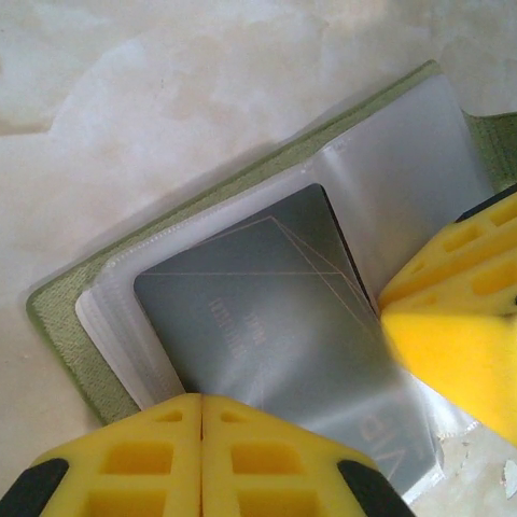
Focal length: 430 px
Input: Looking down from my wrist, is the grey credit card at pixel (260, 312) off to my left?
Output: no
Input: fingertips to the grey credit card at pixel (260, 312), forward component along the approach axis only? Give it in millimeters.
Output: 18
